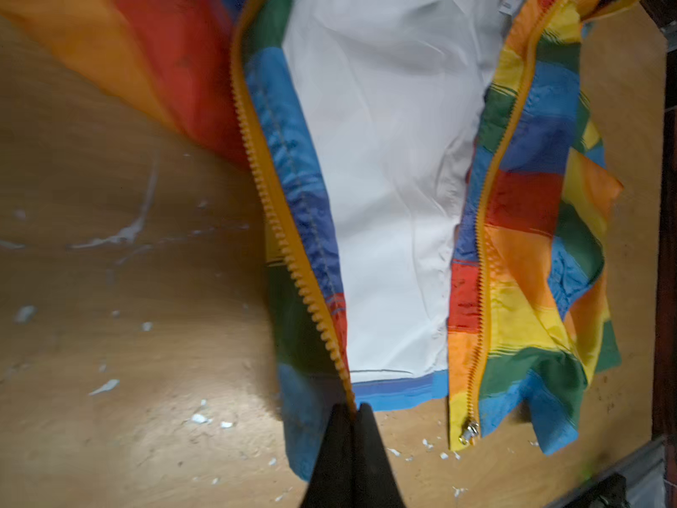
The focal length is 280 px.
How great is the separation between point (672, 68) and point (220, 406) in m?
0.937

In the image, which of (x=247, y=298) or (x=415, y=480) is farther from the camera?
(x=415, y=480)

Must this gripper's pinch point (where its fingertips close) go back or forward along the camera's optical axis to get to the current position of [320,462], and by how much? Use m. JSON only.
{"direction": "back", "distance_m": 0.026}

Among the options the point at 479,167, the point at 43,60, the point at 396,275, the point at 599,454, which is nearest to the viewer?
the point at 43,60

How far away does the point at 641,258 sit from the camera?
47.1cm

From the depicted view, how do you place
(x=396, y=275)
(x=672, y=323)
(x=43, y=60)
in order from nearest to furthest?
(x=43, y=60) → (x=396, y=275) → (x=672, y=323)

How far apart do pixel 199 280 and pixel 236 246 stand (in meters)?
0.028

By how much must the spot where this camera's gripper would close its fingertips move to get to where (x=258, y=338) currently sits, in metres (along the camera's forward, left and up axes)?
(0.087, 0.053, 0.002)

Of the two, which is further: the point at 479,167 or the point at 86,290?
the point at 479,167

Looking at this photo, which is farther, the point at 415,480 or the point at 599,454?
the point at 599,454

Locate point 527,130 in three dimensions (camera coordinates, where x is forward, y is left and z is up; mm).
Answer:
(258, -175, 106)

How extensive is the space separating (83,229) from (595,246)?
43.5cm

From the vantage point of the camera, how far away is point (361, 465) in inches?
2.61

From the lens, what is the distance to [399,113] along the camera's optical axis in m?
0.204

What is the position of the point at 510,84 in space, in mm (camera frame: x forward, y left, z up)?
(261, -160, 147)

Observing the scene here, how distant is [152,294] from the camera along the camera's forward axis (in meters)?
0.155

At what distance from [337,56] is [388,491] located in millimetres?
202

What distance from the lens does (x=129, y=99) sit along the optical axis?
0.150 meters

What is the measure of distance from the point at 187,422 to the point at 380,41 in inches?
10.02

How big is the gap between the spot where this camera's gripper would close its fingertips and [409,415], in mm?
167

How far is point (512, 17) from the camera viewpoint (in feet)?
0.891

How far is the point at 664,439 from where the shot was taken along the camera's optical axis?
1.679 ft

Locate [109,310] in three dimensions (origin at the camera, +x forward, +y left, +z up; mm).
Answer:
(147, 115, -27)

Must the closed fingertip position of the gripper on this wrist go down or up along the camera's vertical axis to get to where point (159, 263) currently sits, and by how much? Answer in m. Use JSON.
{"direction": "up", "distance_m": 0.048}

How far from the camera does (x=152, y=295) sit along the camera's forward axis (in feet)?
0.509

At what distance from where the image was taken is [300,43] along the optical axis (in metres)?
0.169

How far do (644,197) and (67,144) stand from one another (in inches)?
29.41
